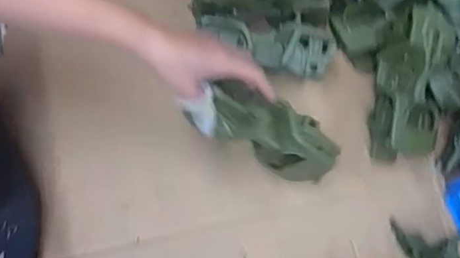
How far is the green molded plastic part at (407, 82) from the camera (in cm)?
51.4
